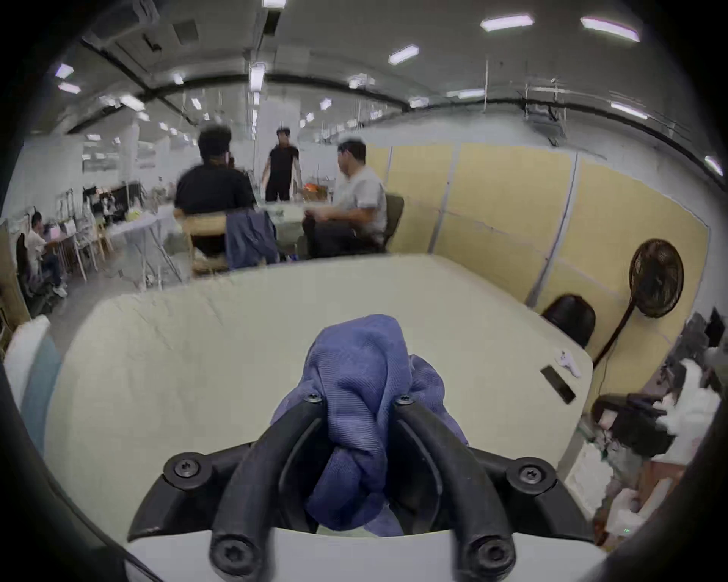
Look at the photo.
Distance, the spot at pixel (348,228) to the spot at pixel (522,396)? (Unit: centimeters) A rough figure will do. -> 124 cm.
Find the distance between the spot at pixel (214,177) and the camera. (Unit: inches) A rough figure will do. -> 34 in.
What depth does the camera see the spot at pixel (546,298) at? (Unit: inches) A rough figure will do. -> 40 in.
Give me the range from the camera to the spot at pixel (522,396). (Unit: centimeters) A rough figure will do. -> 45 cm.
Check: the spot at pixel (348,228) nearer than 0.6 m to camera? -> No.
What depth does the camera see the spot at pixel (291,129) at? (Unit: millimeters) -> 4758 mm.
